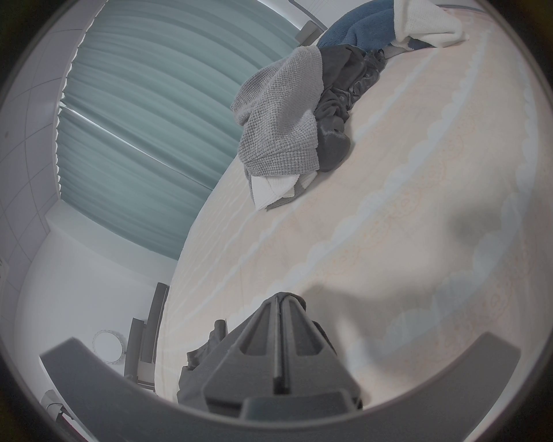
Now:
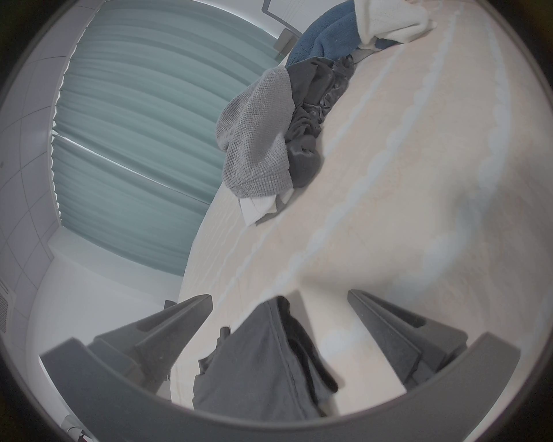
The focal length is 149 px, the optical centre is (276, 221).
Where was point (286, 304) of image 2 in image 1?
[302, 302]
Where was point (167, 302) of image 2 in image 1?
[159, 285]
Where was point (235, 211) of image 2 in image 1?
[242, 195]
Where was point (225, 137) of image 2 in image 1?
[245, 109]
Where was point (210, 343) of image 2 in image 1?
[202, 335]
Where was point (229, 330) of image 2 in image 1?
[224, 324]
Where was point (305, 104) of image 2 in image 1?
[334, 88]
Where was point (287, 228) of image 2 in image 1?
[306, 215]
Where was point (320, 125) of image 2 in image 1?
[349, 112]
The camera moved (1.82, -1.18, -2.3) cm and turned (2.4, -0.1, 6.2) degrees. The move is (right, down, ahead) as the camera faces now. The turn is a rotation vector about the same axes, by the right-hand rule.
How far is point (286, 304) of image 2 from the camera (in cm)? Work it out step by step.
In image 1: (302, 302)
Lens distortion: too large to triangulate
Estimated depth ≈ 12.6 cm
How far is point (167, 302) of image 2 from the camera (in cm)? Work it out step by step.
In image 1: (159, 285)
Lens distortion: too large to triangulate
Estimated depth ≈ 182.3 cm
